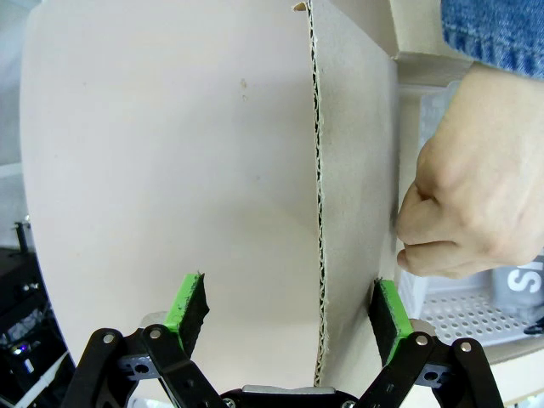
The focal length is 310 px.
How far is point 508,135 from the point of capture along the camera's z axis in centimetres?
10.3

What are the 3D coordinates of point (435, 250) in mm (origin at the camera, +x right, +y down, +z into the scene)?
(87, 22, 147)

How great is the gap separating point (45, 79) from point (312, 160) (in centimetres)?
34.6

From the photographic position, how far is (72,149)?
1.008 feet

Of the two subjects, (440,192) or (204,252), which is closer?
(440,192)

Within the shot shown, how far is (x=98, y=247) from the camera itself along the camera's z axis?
13.07 inches

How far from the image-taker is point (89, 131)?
11.83 inches

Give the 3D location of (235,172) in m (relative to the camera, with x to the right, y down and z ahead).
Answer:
(-0.035, -0.035, 0.296)

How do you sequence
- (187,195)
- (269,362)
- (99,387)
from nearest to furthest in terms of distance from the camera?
(99,387)
(187,195)
(269,362)

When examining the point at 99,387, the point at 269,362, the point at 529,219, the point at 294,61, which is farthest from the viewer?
the point at 269,362

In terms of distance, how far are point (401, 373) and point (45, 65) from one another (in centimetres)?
45.3

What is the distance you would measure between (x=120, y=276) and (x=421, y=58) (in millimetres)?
373

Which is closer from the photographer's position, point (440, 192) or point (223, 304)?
point (440, 192)

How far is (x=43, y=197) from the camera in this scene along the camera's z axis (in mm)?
326

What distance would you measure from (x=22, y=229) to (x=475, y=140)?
1.936m

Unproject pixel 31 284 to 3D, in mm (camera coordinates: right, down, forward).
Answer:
(-1237, 388, 1210)

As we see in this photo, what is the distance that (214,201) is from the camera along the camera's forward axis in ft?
0.999

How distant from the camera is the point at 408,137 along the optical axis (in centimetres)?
26.5

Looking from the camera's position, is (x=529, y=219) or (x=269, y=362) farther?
(x=269, y=362)

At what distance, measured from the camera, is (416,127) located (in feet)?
0.858

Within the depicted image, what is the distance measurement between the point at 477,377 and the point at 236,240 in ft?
0.863

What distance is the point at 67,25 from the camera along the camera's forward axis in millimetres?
273

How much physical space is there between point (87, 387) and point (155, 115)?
27.5 centimetres
